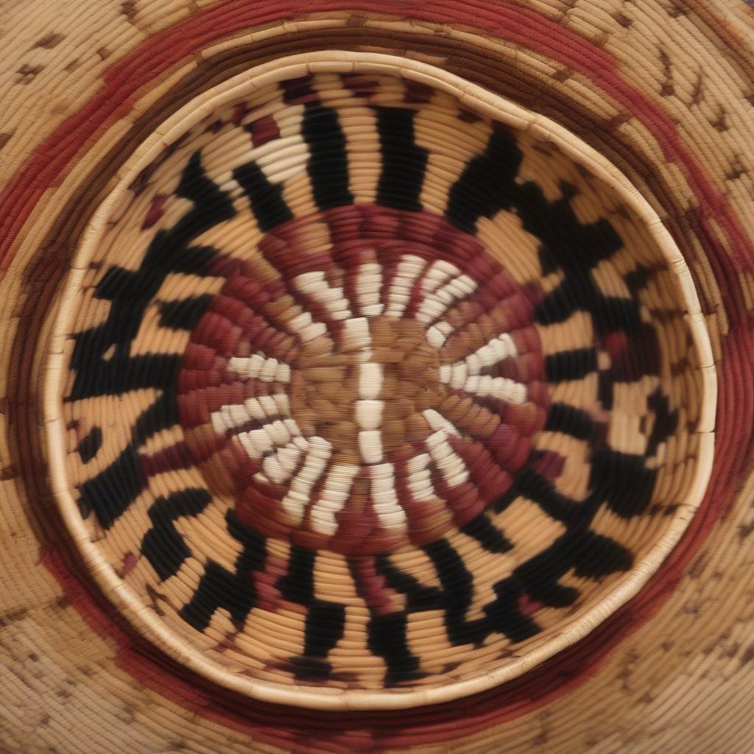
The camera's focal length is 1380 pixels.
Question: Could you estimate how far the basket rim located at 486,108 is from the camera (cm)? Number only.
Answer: 62.9

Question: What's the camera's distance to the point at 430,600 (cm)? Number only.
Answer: 71.1

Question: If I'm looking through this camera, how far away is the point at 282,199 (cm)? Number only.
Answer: 70.0

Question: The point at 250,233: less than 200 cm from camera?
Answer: Yes

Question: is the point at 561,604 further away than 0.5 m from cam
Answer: Yes

